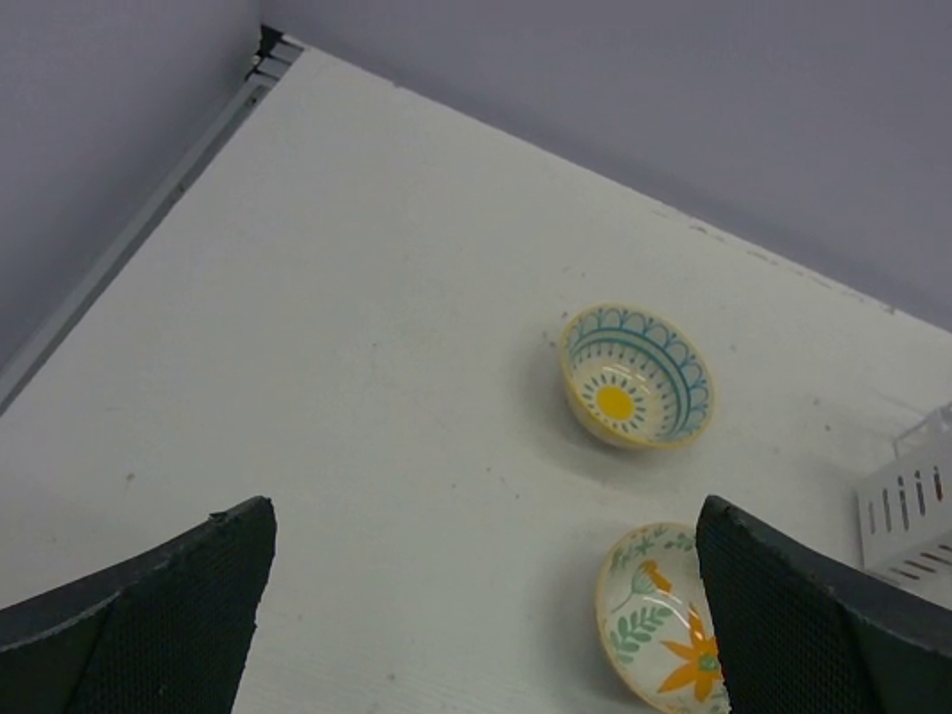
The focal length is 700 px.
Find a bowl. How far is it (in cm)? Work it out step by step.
Position in the image: (637, 383)
Edges: (564, 376), (709, 376)
Apparent span = 709 - 564 = 145 px
Real span: about 10.9 cm
Depth = focal length * real span / apparent span = 700 * 10.9 / 145 = 52.6 cm
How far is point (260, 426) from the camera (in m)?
0.449
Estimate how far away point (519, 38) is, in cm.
63.3
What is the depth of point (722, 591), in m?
0.131
